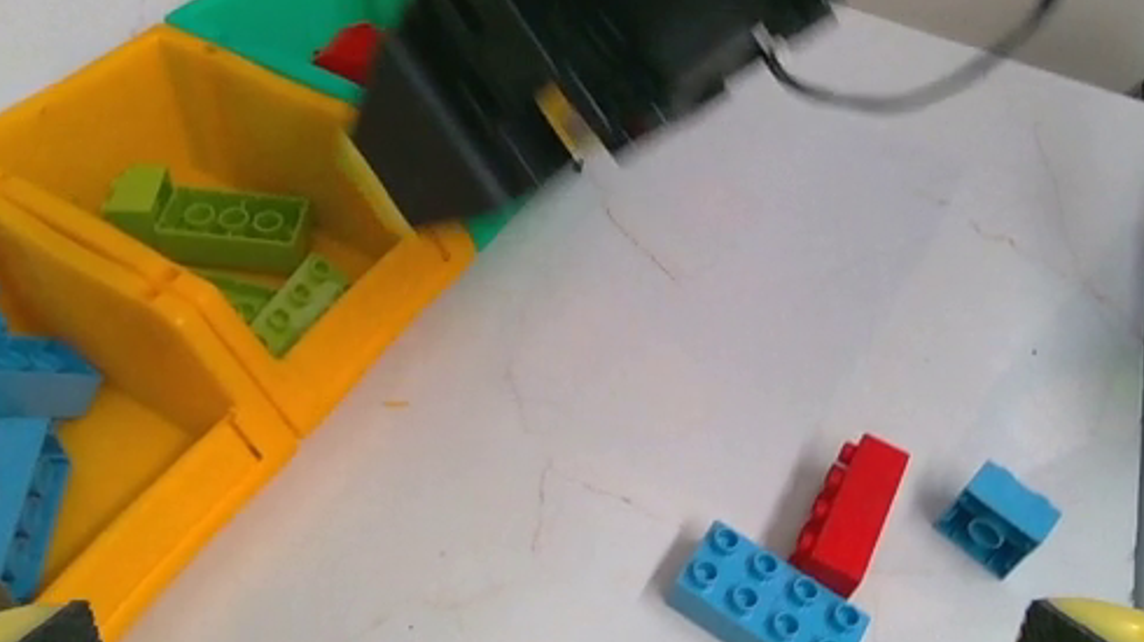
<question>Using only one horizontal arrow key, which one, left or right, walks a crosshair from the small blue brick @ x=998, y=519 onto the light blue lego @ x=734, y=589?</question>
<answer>left</answer>
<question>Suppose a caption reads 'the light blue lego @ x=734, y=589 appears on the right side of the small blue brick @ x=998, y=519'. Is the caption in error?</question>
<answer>yes</answer>
